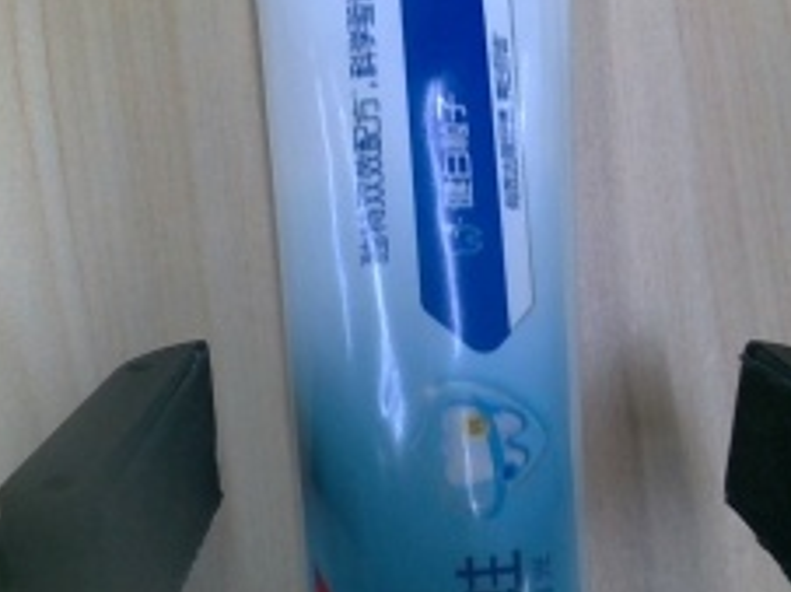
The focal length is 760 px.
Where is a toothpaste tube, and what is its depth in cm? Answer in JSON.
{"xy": [414, 8], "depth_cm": 9.5}
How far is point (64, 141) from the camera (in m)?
0.124
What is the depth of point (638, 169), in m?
0.124
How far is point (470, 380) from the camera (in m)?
0.091
